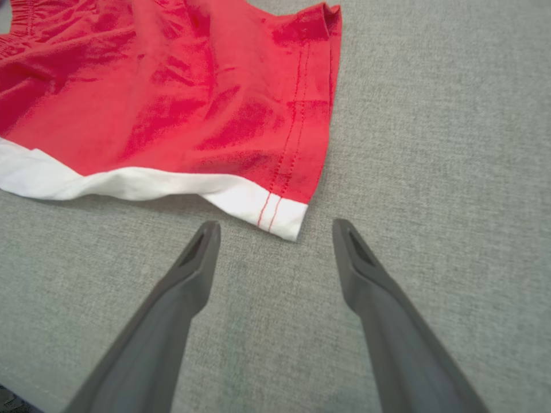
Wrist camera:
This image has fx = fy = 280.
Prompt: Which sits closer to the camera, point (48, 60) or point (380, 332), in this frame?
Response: Point (380, 332)

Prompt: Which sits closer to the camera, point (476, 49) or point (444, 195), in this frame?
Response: Point (444, 195)

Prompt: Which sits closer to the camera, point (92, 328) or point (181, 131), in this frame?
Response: Point (92, 328)

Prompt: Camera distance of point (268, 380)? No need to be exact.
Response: 104 millimetres

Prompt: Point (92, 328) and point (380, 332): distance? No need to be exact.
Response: 123 millimetres

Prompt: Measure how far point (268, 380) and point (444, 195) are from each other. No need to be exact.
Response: 100 millimetres

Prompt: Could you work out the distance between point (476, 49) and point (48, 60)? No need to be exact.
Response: 255 millimetres

